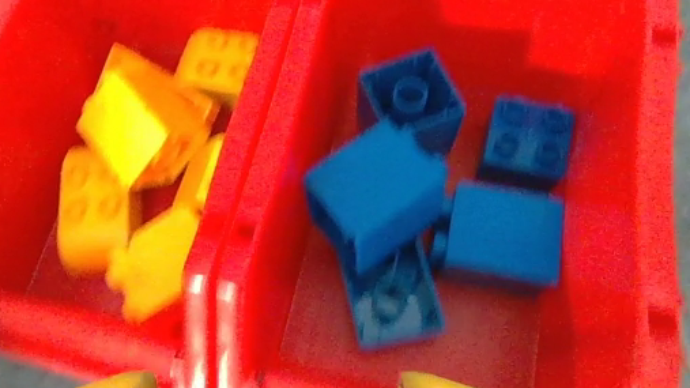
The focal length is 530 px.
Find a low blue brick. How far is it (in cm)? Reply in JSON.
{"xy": [502, 234], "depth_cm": 19.0}
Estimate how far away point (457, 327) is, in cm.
21.1
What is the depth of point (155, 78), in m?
0.237
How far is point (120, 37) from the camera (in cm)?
27.4
